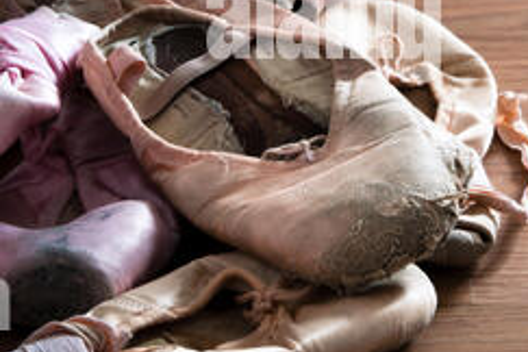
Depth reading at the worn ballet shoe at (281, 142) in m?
The depth is 1.22 m.
